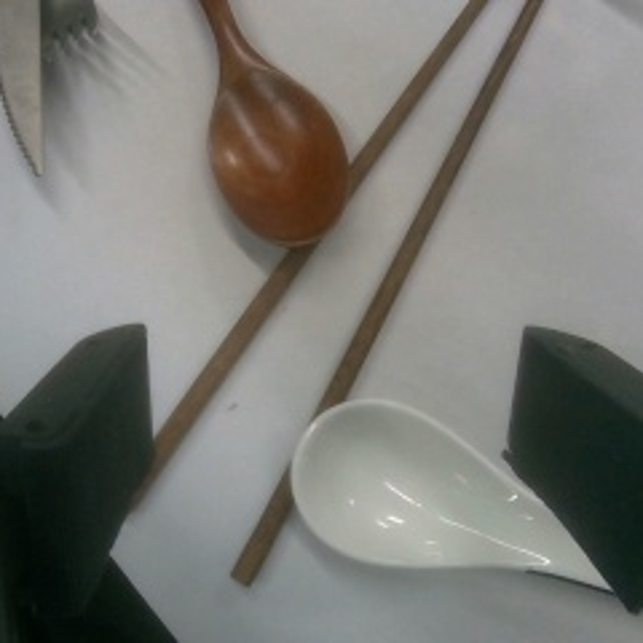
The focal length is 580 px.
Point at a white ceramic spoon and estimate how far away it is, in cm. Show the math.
Pixel: (421, 494)
Opposite edges: (442, 570), (454, 429)
Apparent size = √((454 - 442)² + (570 - 429)²) = 142 px
Actual size ≈ 3.7 cm
Distance from the camera = focal length · actual size / apparent size = 580 · 3.7 / 142 = 15.1 cm
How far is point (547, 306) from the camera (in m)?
0.176
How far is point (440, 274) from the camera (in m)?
0.181
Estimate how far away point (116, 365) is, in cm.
8.5
